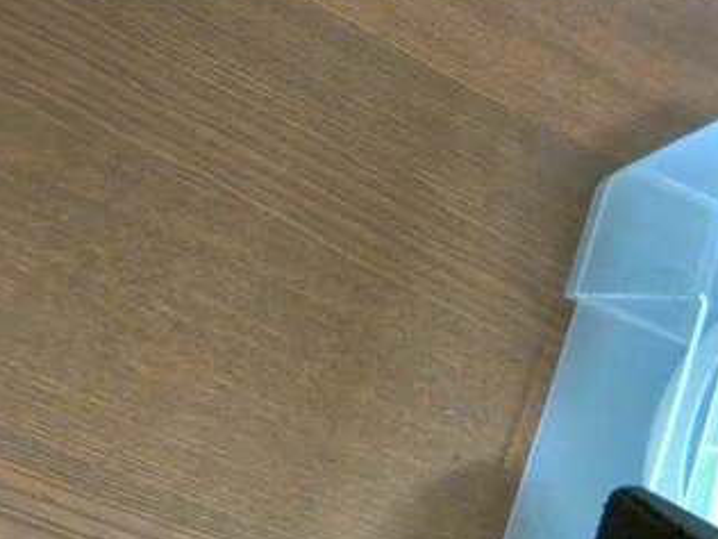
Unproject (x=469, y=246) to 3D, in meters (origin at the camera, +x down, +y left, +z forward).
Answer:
(-0.011, -0.051, 0.365)

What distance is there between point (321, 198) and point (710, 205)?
6.11 inches

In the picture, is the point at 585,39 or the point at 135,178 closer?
the point at 135,178

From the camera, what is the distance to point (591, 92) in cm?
39.3

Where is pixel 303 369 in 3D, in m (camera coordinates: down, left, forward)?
(0.045, 0.026, 0.334)

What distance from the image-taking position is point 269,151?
13.32 inches

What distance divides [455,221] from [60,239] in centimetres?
18.4

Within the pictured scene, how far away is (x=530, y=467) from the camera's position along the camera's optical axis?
0.36 m

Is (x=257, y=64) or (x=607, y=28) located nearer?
(x=257, y=64)

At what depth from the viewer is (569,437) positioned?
33.8cm

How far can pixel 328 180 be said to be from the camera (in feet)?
1.13

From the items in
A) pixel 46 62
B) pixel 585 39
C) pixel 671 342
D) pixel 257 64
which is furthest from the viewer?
pixel 585 39

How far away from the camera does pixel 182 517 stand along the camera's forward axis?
312mm

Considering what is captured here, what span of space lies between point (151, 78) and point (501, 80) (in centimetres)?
17.1

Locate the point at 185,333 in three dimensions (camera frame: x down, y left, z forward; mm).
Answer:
(28, 77, 319)

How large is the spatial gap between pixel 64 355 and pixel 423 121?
0.20m

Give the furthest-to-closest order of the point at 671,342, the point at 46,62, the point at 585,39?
the point at 585,39 > the point at 46,62 > the point at 671,342

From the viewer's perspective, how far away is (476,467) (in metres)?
0.36

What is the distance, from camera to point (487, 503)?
35.6cm

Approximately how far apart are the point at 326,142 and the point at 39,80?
132 millimetres

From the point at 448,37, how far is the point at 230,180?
0.13 m

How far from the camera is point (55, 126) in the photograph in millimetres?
309
